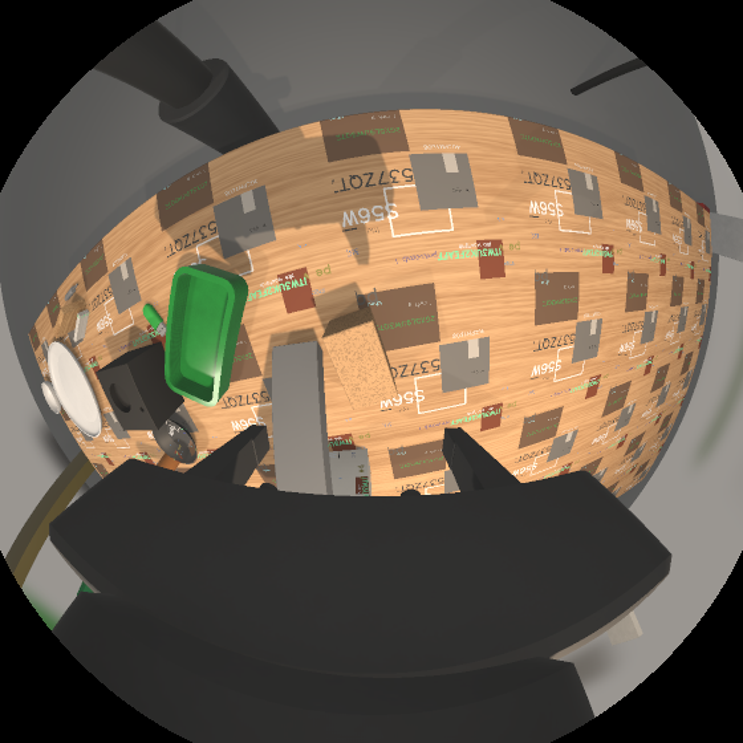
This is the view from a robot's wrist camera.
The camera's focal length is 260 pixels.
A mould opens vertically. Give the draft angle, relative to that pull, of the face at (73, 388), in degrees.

90

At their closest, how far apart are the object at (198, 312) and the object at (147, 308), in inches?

0.7

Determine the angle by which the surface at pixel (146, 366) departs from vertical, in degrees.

0

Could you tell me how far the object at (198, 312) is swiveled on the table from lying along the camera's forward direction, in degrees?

28

